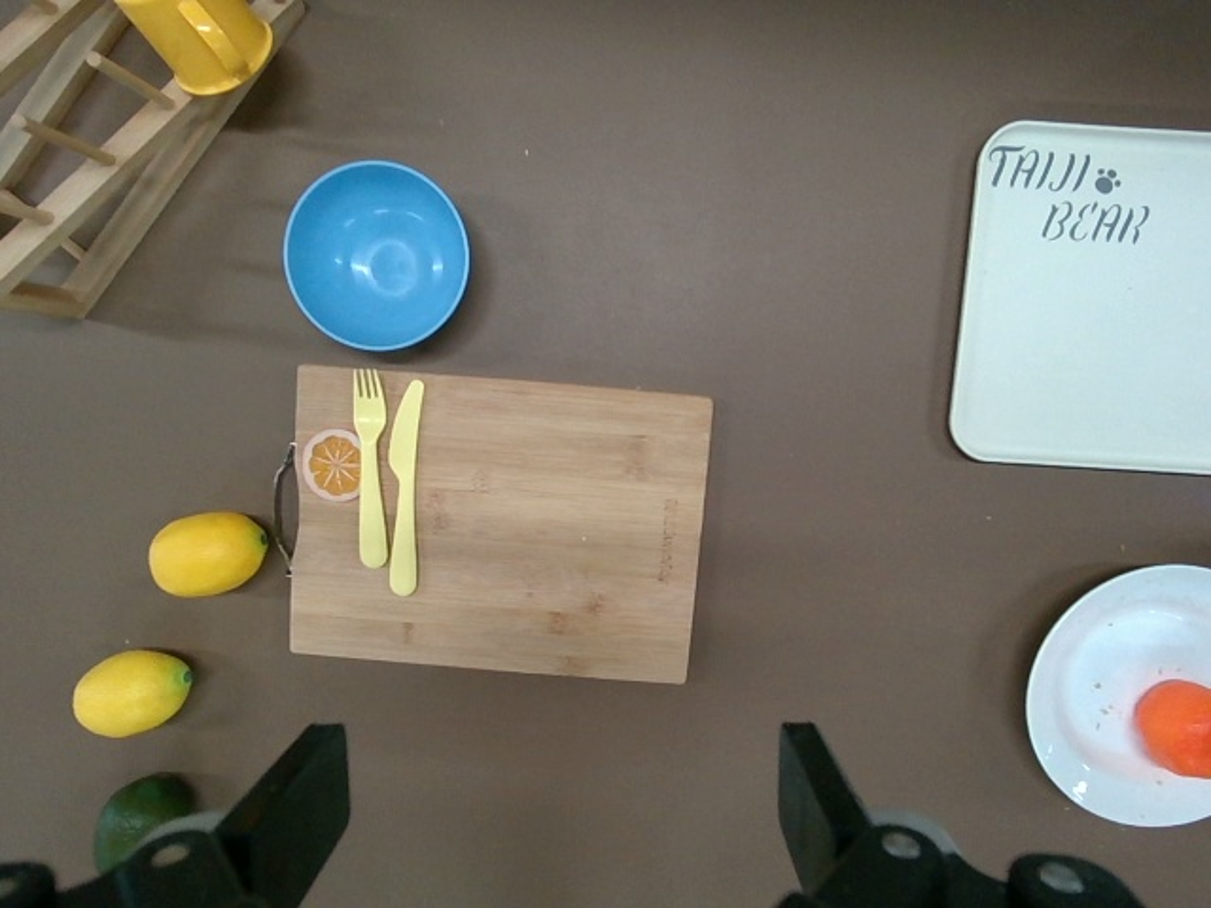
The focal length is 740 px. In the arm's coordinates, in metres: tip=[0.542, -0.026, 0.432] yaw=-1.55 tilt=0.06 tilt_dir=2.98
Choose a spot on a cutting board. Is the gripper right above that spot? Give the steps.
Cutting board: at (561, 492)
Where the gripper would land: (604, 462)
Gap right in the picture ≈ -0.036 m
Gap up in the picture ≈ -0.024 m
Picture right, in the arm's axes = (cos(yaw), sin(yaw)) = (cos(-1.55), sin(-1.55)) = (0.021, -1.000)
Picture up, in the arm's axes = (-sin(yaw), cos(yaw)) = (1.000, 0.021)
Move = gap right * picture right + gap up * picture up = -0.036 * (0.021, -1.000) + (-0.024) * (1.000, 0.021) = (-0.025, 0.035) m
Target = tip + move = (0.542, -0.026) + (-0.025, 0.035) = (0.517, 0.009) m
Length of the move = sqrt((-0.025)^2 + 0.035^2) = 0.043 m
Lined up (within 0.02 m)? 0.043 >= 0.02, so no
